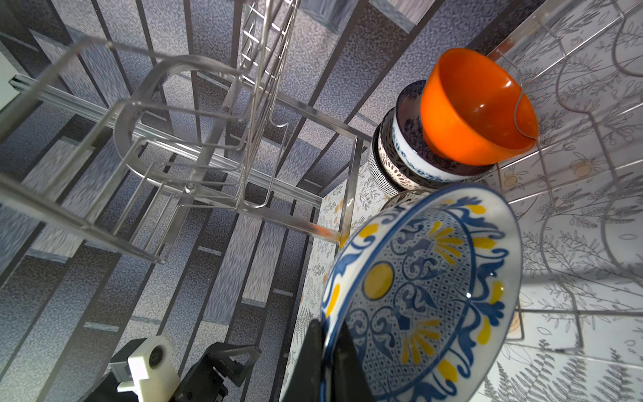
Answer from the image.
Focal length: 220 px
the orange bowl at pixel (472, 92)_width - 11.1 cm
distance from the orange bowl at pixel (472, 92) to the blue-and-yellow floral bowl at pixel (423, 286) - 20.1 cm
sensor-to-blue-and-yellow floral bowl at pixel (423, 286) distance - 14.6 cm
